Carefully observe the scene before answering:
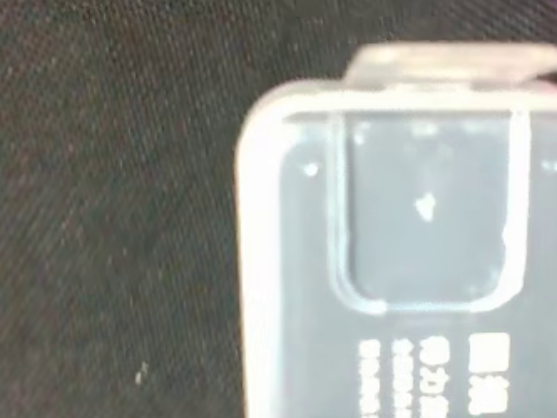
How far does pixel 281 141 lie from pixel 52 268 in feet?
0.49

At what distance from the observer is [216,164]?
0.726 feet

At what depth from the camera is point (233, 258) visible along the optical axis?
0.736ft

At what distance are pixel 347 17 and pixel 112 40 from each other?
0.05 metres

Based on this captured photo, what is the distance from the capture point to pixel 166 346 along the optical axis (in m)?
0.23

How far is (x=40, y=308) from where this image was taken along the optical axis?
0.763ft

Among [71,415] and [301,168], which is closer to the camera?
[301,168]

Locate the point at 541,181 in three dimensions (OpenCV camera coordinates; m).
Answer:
(0.024, -0.003, 0.090)

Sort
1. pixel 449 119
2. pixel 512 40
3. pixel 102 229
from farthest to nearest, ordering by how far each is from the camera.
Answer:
pixel 102 229 → pixel 512 40 → pixel 449 119

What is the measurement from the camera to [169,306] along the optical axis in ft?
0.75

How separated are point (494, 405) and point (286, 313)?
2.2 cm

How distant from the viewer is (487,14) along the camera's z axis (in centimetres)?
20.8

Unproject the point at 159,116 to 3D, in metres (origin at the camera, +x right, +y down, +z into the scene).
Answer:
(-0.025, -0.020, 0.221)

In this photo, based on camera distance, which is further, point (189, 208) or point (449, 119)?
point (189, 208)

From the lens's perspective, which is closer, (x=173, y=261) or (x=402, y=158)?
(x=402, y=158)

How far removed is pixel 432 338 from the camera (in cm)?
9.2

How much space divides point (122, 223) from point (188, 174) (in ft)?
0.06

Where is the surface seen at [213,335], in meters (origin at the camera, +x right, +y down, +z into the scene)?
(-0.014, 0.028, 0.227)

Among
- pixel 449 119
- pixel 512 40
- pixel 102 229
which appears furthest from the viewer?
pixel 102 229

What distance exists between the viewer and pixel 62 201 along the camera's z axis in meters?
0.23

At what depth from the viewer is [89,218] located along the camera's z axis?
0.747ft

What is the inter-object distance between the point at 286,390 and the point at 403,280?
15 mm
